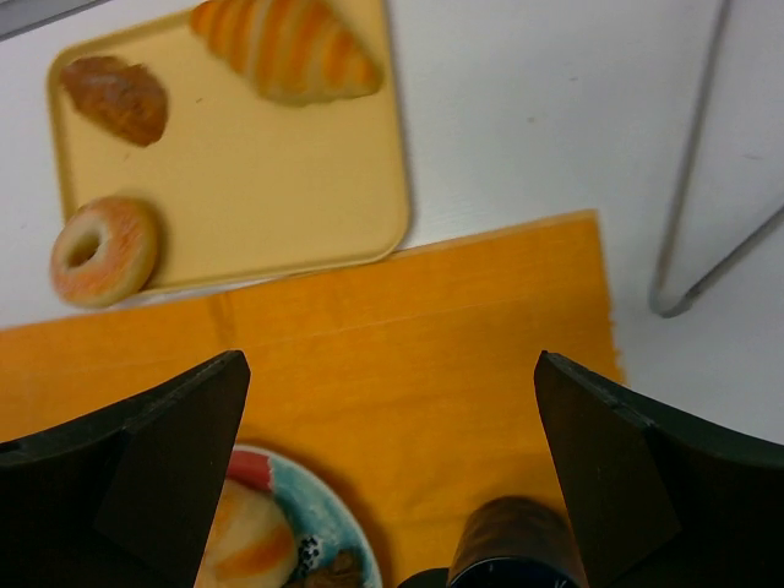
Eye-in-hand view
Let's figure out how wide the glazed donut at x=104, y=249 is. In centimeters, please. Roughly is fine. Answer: ~9 cm.
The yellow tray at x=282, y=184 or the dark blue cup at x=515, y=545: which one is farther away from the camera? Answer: The yellow tray.
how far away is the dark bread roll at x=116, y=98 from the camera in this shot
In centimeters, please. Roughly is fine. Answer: ~39 cm.
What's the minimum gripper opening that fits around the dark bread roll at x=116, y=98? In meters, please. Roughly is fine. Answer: ~0.06 m.
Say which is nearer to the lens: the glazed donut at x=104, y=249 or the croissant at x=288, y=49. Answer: The croissant.
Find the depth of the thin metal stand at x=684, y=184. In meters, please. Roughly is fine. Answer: ~0.31 m.
